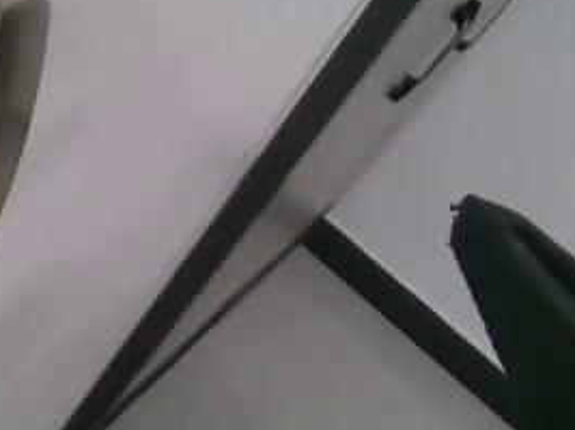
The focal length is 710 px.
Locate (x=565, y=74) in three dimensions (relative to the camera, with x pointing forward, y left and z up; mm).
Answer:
(1232, -424, 221)

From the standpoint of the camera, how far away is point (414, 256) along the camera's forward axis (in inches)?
56.40

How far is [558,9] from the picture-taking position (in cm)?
120.0

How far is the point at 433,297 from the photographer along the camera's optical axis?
1.450 meters

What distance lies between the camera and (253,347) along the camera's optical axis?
4.142 ft

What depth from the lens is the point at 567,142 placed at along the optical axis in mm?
1270

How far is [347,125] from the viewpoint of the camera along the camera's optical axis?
0.673m

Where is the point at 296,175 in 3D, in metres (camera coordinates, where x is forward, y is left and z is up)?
(0.625, -0.003, 0.034)

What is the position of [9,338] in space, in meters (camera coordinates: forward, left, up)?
(0.316, 0.133, -0.059)

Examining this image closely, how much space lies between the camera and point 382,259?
1456 millimetres

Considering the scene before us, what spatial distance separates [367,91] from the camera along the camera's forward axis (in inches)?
24.05

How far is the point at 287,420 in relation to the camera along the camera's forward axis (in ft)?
3.901
